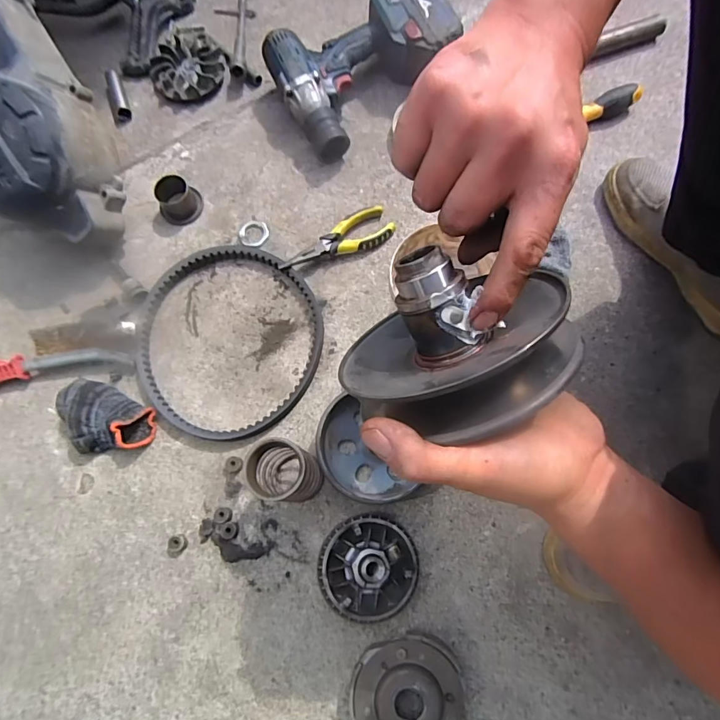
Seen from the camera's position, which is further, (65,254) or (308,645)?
(65,254)

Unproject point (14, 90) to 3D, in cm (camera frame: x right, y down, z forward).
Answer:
(-35.9, -28.0, 50.2)

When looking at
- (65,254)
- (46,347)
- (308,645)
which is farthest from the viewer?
(65,254)

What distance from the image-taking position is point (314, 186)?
2.086 ft

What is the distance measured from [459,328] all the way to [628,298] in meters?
0.411

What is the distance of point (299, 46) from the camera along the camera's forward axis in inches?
24.25

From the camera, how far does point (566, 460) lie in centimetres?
22.3

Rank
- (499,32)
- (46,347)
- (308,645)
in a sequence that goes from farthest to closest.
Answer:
(46,347) > (308,645) > (499,32)

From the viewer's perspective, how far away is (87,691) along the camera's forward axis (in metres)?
0.457

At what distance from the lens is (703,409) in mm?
494

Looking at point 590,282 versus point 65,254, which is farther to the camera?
point 65,254

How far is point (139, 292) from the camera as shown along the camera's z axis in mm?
584

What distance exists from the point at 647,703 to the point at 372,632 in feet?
0.918

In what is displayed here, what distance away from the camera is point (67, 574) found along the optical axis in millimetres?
497

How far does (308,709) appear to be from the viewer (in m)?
0.435

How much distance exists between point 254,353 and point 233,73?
0.413 meters

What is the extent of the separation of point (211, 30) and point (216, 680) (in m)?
0.872

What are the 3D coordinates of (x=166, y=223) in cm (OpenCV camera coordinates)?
(-25.9, -18.2, 62.9)

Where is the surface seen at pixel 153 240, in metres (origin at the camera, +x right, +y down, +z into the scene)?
(-0.274, -0.158, 0.624)

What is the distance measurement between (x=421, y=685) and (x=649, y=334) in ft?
1.518

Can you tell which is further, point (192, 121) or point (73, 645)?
point (192, 121)

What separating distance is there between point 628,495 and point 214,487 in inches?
16.89

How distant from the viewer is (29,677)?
1.524 feet
